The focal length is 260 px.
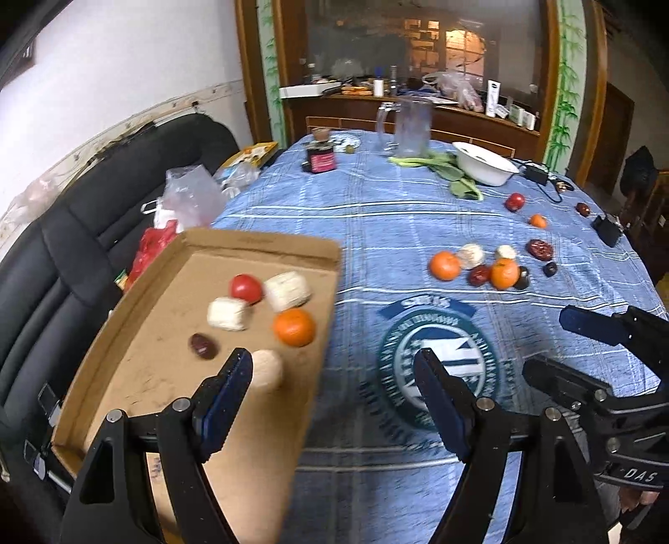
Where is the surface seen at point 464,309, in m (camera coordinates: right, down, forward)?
(0.134, 0.028, 0.238)

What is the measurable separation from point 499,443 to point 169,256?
32.7 cm

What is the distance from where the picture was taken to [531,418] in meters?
0.059

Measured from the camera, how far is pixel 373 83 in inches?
33.42

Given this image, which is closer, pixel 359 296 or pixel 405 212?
pixel 359 296

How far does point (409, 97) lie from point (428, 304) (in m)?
0.444

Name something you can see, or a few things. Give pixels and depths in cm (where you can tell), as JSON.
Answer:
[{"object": "blue plaid cloth", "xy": [376, 218], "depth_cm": 34.8}, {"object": "dark jar", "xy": [321, 158], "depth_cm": 44.3}, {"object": "shallow cardboard tray", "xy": [259, 245], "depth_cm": 27.5}, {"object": "dark red date", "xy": [204, 346], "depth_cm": 18.8}, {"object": "clear glass jug", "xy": [408, 128]}, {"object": "red tomato", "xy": [246, 288], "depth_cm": 22.8}]

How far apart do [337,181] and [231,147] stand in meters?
1.038

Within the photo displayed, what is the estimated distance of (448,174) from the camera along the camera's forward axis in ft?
1.469

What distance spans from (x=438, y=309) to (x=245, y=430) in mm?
205

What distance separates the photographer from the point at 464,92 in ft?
2.336

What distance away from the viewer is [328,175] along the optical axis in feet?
1.363

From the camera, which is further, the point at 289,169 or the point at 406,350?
the point at 289,169

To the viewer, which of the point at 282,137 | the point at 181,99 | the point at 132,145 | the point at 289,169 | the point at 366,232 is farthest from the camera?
the point at 282,137

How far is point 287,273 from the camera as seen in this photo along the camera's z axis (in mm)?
232

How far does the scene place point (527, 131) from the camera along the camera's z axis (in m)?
0.676

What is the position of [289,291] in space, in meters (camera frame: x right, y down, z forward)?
(-0.038, 0.008, 0.222)

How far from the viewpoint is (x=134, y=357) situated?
18.8 centimetres
